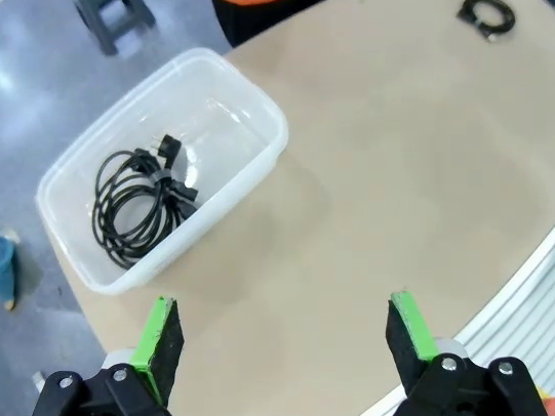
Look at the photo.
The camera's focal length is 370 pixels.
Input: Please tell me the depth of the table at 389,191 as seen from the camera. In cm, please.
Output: Looks like 54 centimetres.
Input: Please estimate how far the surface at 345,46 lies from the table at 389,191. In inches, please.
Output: About 11 inches, straight-line.
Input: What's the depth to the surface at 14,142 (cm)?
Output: It's roughly 169 centimetres from the lens.
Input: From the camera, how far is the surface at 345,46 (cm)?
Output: Estimated at 62 centimetres.
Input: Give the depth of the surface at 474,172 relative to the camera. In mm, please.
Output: I'd estimate 543 millimetres.
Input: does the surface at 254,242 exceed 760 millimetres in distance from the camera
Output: no
